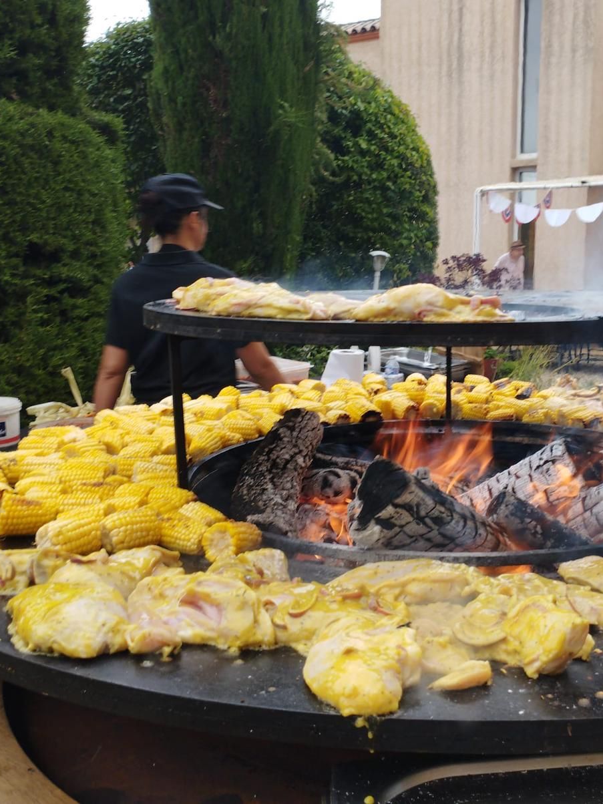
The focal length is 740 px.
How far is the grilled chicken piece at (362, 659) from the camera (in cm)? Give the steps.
Endpoints: (303, 667), (421, 667)
Physical size ~ 28.4 cm
Size in pixels = 421 - 303 = 118 px
Distance from the camera = focal length * physical size / size in pixels = 740 * 28.4 / 118 = 178.1 cm
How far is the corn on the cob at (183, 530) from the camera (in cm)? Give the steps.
Endpoints: (160, 528), (206, 528)
Physical size ~ 16.5 cm
Size in pixels = 206 - 160 = 46 px
Distance from the camera = focal length * physical size / size in pixels = 740 * 16.5 / 46 = 265.4 cm
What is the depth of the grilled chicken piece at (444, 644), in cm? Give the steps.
Endpoints: (430, 603), (445, 673)
Physical size ~ 19.5 cm
Size in pixels = sqrt((445 - 430)**2 + (673 - 603)**2) = 72 px
Distance from the camera = focal length * physical size / size in pixels = 740 * 19.5 / 72 = 200.4 cm
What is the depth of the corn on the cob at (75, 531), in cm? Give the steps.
Endpoints: (35, 540), (101, 527)
Physical size ~ 23.4 cm
Size in pixels = sqrt((101 - 35)**2 + (540 - 527)**2) = 67 px
Distance from the camera = focal length * physical size / size in pixels = 740 * 23.4 / 67 = 258.4 cm
